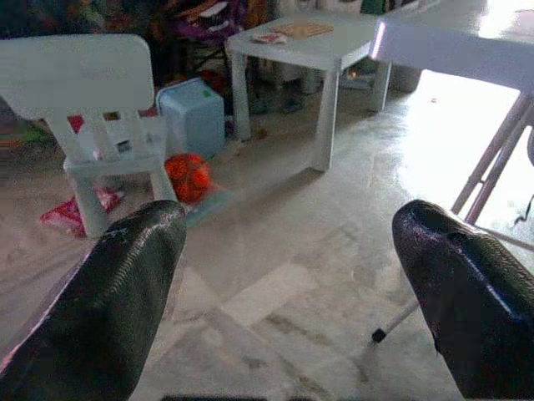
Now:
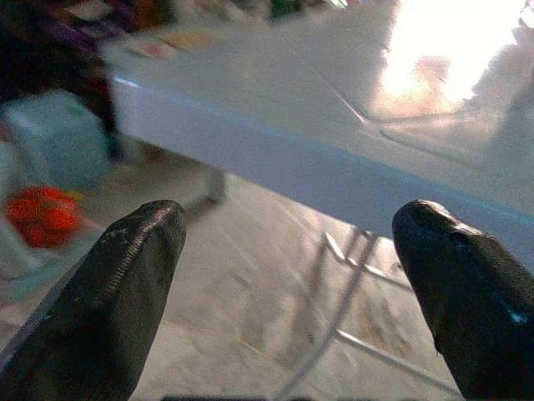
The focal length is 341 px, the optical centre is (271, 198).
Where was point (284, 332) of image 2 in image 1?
[394, 277]
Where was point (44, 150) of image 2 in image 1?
[186, 125]
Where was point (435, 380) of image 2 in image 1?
out of view
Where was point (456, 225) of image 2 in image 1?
on the gripper
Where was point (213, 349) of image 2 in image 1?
[332, 285]
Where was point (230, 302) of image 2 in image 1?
[343, 250]
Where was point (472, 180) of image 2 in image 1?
out of view
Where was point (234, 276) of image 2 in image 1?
[343, 231]
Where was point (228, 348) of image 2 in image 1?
[345, 285]
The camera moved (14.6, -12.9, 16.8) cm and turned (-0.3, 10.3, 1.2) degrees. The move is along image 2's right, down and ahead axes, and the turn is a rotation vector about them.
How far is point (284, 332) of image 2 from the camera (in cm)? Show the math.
In image 1: (394, 277)
Lens distortion: small
Corrected for the turn = (394, 277) rotated by (0.3, -10.3, -1.2) degrees = (330, 270)
Disparity in y = 270 - 332 = -62 px
Pixels from centre = 270 - 198 = 72 px
Depth = (focal length × move down - pixels from centre × move ahead) / disparity = (341 × (-12.9) - 72 × 16.8) / (-62) = (-4398.9 - 1209.6) / (-62) = -5608.5 / (-62) = 90.5 cm
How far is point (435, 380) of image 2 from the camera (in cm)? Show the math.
In image 1: out of view, so can't triangulate
Depth by eye ≈ 83.3 cm
